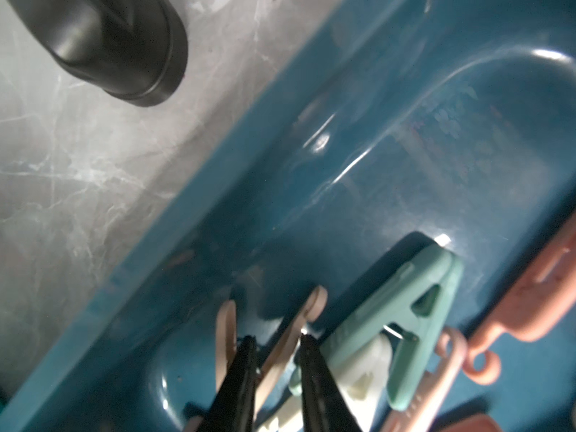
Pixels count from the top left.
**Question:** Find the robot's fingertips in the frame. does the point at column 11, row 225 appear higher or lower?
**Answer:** Higher.

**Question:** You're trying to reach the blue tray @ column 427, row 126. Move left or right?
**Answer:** Right!

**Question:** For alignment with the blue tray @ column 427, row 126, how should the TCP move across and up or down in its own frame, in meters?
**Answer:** 0.052 m right, then 0.075 m up.

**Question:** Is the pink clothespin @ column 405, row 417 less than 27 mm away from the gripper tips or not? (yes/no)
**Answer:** no

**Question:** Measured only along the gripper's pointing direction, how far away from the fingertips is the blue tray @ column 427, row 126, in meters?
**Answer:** 0.024 m forward.

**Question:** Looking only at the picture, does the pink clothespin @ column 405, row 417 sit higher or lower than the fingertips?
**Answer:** Lower.

